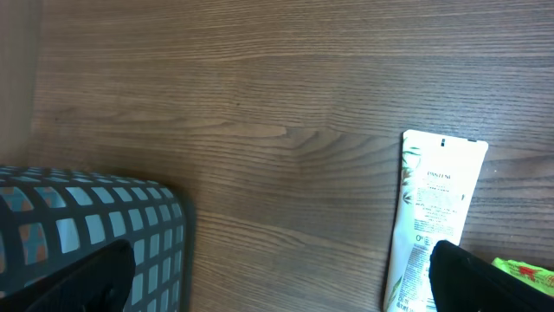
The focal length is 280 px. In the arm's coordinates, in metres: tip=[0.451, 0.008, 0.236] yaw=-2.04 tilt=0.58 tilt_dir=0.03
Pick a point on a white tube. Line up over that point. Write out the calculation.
White tube: pixel (441, 157)
Where the gripper would land: (339, 195)
Gap right in the image ≈ 0.102 m
Gap up in the image ≈ 0.043 m
Image right, in the arm's axes = (cos(yaw), sin(yaw)) = (cos(-2.04), sin(-2.04)) = (-0.452, -0.892)
Image up, in the arm's axes = (-sin(yaw), cos(yaw)) = (0.892, -0.452)
Move = gap right × image right + gap up × image up = 0.102 × (-0.452, -0.892) + 0.043 × (0.892, -0.452) = (-0.008, -0.110) m
Target = tip + move = (0.451, 0.008) + (-0.008, -0.110) = (0.443, -0.102) m
Length of the move = √((-0.008)² + (-0.110)²) = 0.110 m
Already lined up (within 0.02 m)? 0.110 ≥ 0.02, so no
